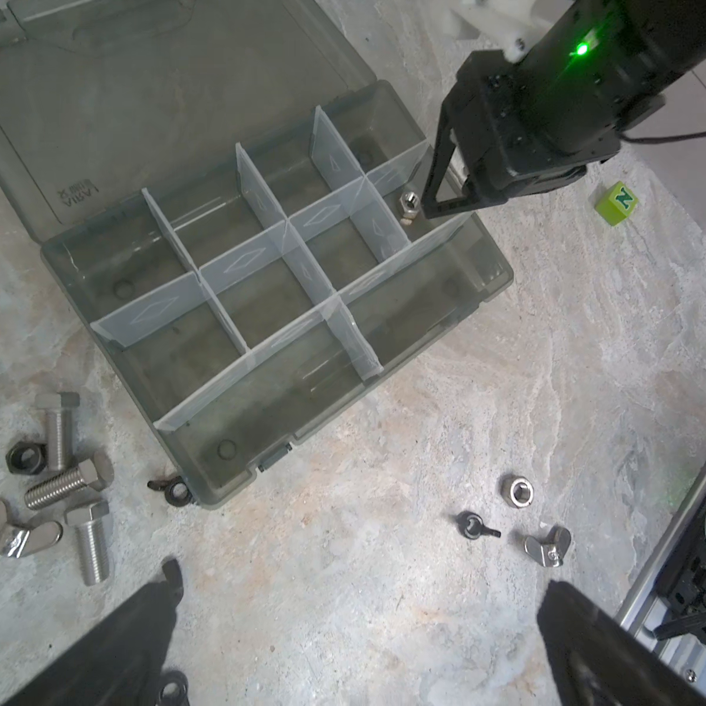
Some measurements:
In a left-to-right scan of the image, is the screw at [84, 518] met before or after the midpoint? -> Before
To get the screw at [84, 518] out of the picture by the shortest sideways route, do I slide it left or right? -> Left
